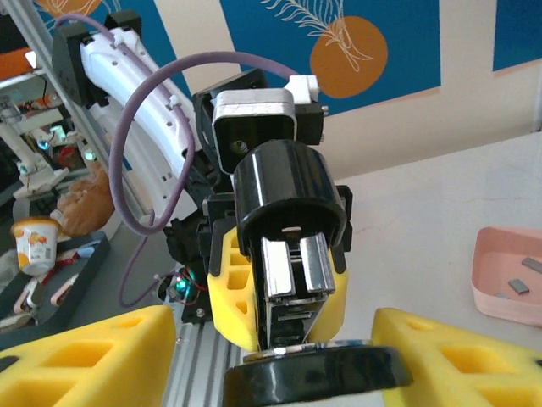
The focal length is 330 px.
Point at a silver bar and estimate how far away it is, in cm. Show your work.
Position in the image: (313, 246)
Edges: (310, 236), (321, 292)
Apparent size = √((321 − 310)² + (292 − 236)²) = 57 px
True size ≈ 1.8 cm
Distance from the camera = focal length × true size / apparent size = 330 × 1.8 / 57 = 10.4 cm
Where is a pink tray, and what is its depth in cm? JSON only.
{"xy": [501, 250], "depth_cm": 46.6}
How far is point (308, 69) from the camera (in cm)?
70.8
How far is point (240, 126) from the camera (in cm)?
16.5
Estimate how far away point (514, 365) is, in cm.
6.2
